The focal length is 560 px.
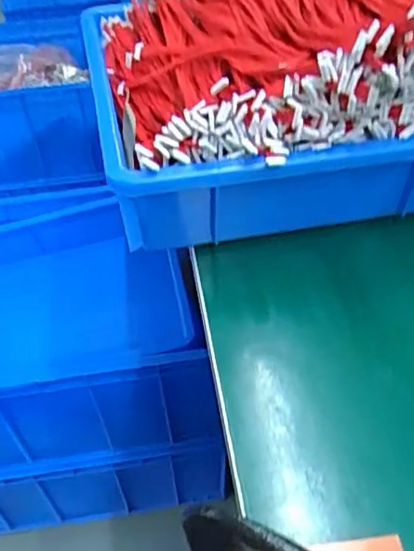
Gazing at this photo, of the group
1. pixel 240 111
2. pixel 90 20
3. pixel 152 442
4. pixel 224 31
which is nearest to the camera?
pixel 240 111

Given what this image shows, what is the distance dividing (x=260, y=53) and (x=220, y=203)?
0.112 metres

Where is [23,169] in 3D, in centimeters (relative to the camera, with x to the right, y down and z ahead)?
(-43.6, -24.1, 139.1)

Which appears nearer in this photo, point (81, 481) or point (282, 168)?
point (282, 168)

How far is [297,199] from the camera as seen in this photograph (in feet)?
1.347

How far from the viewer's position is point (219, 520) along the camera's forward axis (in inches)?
9.67

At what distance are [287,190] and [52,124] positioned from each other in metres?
1.050

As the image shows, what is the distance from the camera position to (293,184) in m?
0.396

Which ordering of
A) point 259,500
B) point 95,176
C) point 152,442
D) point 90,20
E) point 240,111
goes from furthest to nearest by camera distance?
point 95,176 > point 152,442 > point 90,20 > point 240,111 > point 259,500

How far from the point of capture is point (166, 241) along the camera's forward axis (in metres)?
0.422

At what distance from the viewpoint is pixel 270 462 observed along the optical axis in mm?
301

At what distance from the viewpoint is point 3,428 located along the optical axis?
0.806 metres

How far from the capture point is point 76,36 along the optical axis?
153.1 cm

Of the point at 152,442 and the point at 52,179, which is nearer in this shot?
the point at 152,442

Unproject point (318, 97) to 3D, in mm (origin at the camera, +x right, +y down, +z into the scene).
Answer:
(69, -108, 371)

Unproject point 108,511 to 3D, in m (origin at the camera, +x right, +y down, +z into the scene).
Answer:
(-0.180, 0.430, 0.966)

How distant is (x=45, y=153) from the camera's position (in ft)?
4.501

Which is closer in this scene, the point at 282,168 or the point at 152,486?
the point at 282,168

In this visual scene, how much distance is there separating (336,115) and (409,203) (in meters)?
0.102

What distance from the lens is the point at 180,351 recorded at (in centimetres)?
71.7

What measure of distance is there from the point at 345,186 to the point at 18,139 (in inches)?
43.98

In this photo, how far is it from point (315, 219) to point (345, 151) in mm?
65

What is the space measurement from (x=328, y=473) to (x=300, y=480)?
1.8 centimetres
